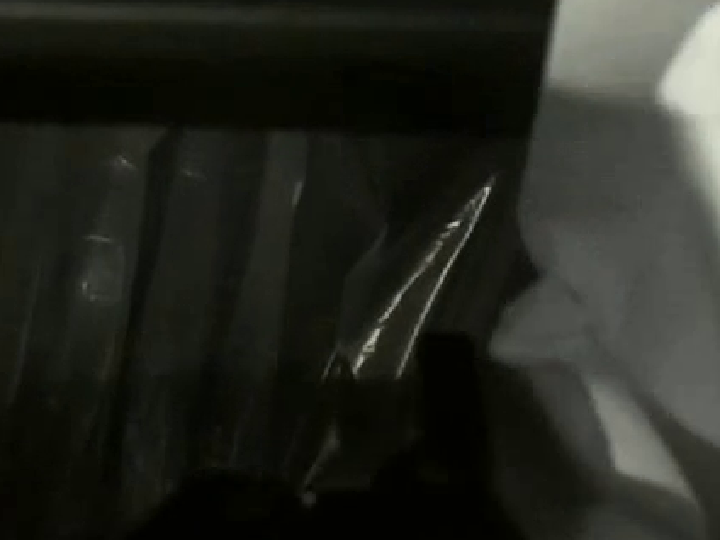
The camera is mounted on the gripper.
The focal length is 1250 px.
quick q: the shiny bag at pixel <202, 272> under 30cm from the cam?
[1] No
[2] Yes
1
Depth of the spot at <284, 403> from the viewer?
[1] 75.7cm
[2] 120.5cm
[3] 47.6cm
3
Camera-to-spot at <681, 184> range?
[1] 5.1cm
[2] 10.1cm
2
